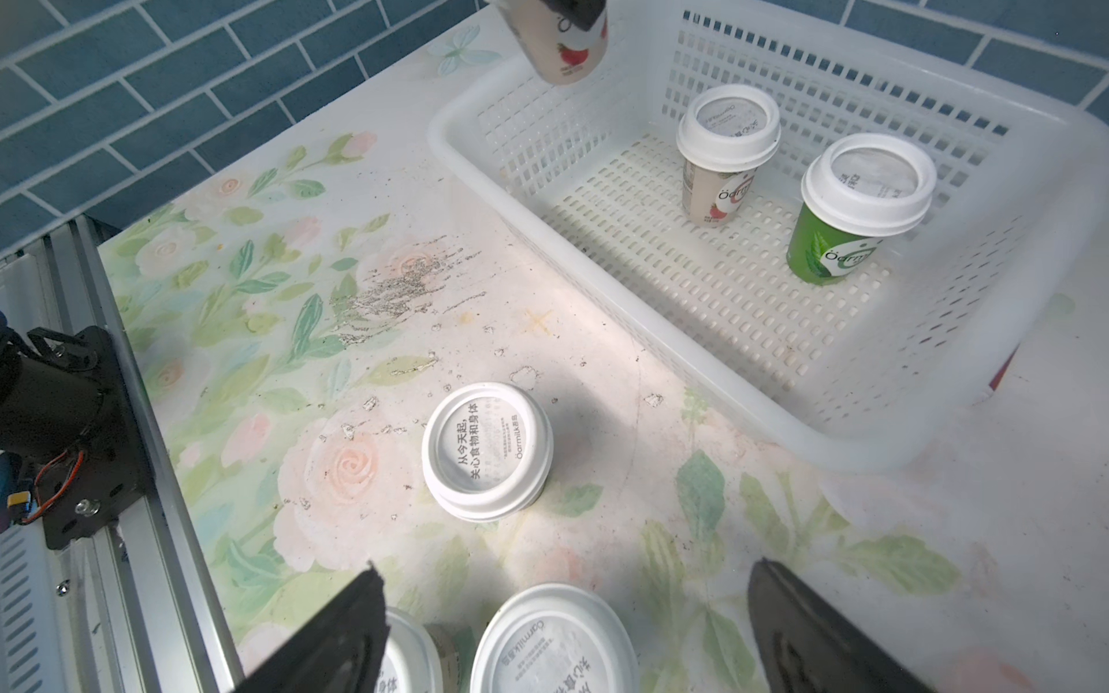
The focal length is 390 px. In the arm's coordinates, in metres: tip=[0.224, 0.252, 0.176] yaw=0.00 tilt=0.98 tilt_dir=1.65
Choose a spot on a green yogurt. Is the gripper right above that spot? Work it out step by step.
Green yogurt: pixel (839, 241)
Going straight down, the gripper lands at: (588, 587)
Gap right in the image ≈ 0.172 m
Gap up in the image ≈ 0.189 m
Image right, in the arm's axes = (cos(yaw), sin(yaw)) = (cos(0.00), sin(0.00)) = (1.000, 0.000)
Image up, in the arm's axes = (-sin(yaw), cos(yaw)) = (0.000, 1.000)
Move = gap right * image right + gap up * image up = 0.172 * (1.000, 0.000) + 0.189 * (0.000, 1.000) = (0.172, 0.189) m
Goal = tip + move = (0.224, 0.252) + (0.172, 0.189) = (0.396, 0.441) m
Length of the move = sqrt(0.172^2 + 0.189^2) = 0.256 m
Lined up (within 0.02 m)? 0.256 >= 0.02, so no
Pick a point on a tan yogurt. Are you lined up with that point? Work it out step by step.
Tan yogurt: pixel (718, 179)
Going straight down, the gripper lands at: (588, 587)
Gap right in the image ≈ 0.104 m
Gap up in the image ≈ 0.246 m
Image right, in the arm's axes = (cos(yaw), sin(yaw)) = (cos(0.00), sin(0.00)) = (1.000, 0.000)
Image up, in the arm's axes = (-sin(yaw), cos(yaw)) = (0.000, 1.000)
Move = gap right * image right + gap up * image up = 0.104 * (1.000, 0.000) + 0.246 * (0.000, 1.000) = (0.104, 0.246) m
Goal = tip + move = (0.224, 0.252) + (0.104, 0.246) = (0.328, 0.498) m
Length of the move = sqrt(0.104^2 + 0.246^2) = 0.267 m
Lined up (within 0.02 m)? 0.267 >= 0.02, so no
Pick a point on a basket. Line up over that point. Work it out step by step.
Basket: pixel (901, 431)
Going straight down, the gripper lands at: (588, 587)
Gap right in the image ≈ 0.131 m
Gap up in the image ≈ 0.052 m
Image right, in the arm's axes = (cos(yaw), sin(yaw)) = (cos(0.00), sin(0.00)) = (1.000, 0.000)
Image up, in the arm's axes = (-sin(yaw), cos(yaw)) = (0.000, 1.000)
Move = gap right * image right + gap up * image up = 0.131 * (1.000, 0.000) + 0.052 * (0.000, 1.000) = (0.131, 0.052) m
Goal = tip + move = (0.224, 0.252) + (0.131, 0.052) = (0.355, 0.304) m
Length of the move = sqrt(0.131^2 + 0.052^2) = 0.141 m
Lined up already (within 0.02 m)? 0.141 >= 0.02, so no
